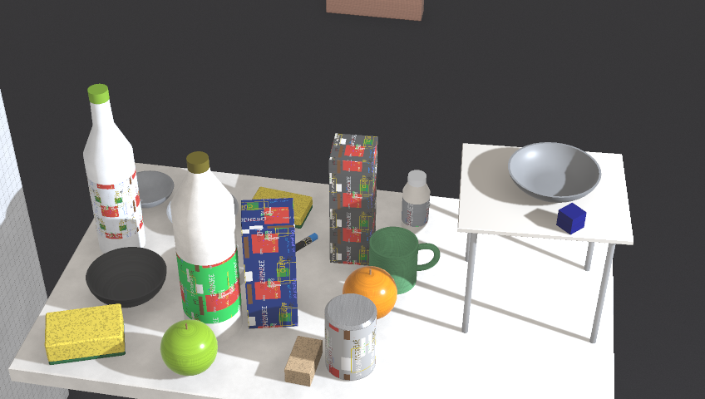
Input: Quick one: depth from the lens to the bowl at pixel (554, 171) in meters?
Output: Its depth is about 1.63 m.
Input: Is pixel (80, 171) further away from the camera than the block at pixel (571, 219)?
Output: Yes
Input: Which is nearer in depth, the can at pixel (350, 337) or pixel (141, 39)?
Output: The can at pixel (350, 337) is nearer.
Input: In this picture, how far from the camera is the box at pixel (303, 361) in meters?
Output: I'd say 1.59 m.
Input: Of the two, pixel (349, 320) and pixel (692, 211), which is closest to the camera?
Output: Pixel (349, 320), by the look of it.
